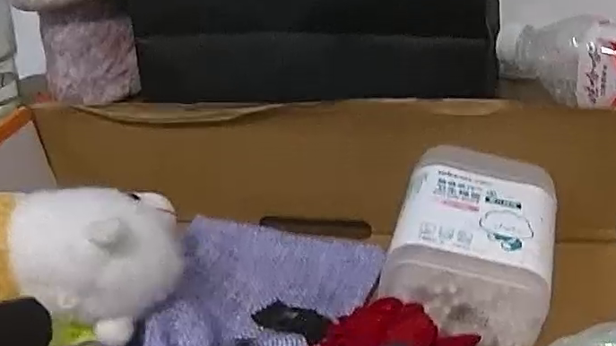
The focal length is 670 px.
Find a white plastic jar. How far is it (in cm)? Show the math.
Location: (472, 245)
Endpoints: (396, 226), (553, 272)
Span in the image = √((553 - 396)² + (272 - 226)²) = 164 px
Actual span ≈ 6.1 cm
Distance = focal length × actual span / span in the image = 670 × 6.1 / 164 = 24.9 cm
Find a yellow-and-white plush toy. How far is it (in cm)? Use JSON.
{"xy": [94, 253], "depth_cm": 22.8}
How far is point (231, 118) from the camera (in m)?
0.319
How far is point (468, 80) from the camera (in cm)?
40.7
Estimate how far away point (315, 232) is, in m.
0.333
